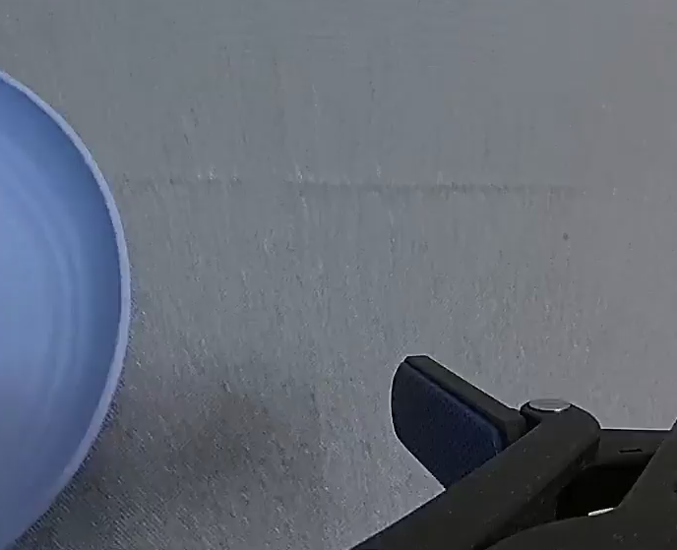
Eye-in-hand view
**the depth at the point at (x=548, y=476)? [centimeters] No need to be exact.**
roughly 8 centimeters

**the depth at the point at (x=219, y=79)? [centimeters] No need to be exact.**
roughly 28 centimeters

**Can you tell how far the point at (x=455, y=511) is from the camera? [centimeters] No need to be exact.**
roughly 8 centimeters

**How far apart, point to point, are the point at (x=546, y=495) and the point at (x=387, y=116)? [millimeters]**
roughly 227 millimeters

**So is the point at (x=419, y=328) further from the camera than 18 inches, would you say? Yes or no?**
no

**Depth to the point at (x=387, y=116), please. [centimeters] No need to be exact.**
roughly 29 centimeters

